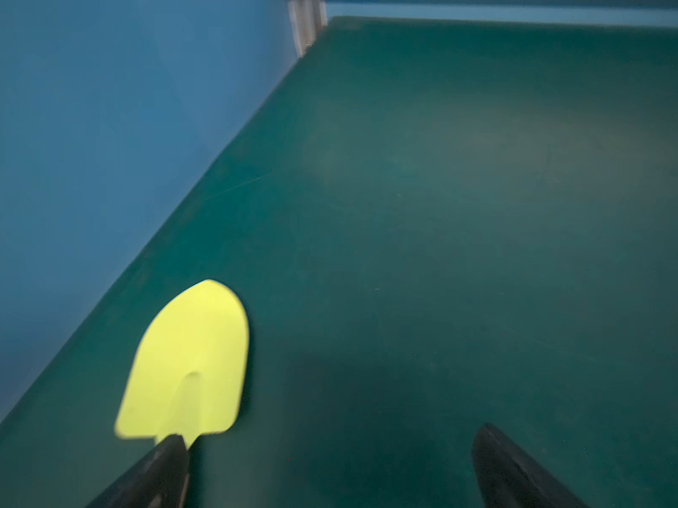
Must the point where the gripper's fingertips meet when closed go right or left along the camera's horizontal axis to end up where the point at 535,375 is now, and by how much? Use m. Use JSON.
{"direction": "right", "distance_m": 0.112}

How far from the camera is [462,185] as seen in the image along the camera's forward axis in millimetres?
235

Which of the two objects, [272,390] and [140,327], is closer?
[272,390]

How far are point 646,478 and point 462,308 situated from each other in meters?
0.103

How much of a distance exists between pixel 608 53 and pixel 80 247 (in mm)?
506

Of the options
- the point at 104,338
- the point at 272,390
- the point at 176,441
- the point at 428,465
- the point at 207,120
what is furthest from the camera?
the point at 207,120

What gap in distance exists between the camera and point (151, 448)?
14.5cm

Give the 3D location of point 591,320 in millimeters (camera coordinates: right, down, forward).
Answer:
(145, 36, 169)

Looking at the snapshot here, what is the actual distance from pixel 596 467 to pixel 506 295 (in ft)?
0.284

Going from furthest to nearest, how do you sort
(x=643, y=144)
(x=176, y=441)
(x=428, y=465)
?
(x=643, y=144) → (x=428, y=465) → (x=176, y=441)

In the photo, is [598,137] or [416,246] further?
[598,137]

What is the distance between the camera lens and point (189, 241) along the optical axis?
23.3cm

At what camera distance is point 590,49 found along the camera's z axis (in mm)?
312

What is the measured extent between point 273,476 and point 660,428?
192 millimetres

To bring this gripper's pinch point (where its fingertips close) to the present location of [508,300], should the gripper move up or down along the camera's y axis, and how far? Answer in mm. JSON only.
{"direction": "up", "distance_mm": 32}

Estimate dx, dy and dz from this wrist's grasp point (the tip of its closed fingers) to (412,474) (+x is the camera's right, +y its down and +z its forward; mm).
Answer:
(42, 42, 46)

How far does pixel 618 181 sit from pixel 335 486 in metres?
0.271

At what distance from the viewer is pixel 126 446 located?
0.149m

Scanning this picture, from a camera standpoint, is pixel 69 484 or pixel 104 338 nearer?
pixel 69 484

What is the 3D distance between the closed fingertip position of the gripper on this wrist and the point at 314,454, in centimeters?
6.7

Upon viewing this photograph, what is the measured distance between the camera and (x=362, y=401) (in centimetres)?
15.5

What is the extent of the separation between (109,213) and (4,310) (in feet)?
0.320

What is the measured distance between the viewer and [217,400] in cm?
15.5

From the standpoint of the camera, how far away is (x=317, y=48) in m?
0.385

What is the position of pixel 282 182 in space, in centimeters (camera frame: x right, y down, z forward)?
(-5.2, -5.8, 25.9)

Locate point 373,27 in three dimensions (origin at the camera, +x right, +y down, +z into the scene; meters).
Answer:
(0.042, -0.266, 0.395)

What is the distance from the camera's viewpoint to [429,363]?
163 millimetres
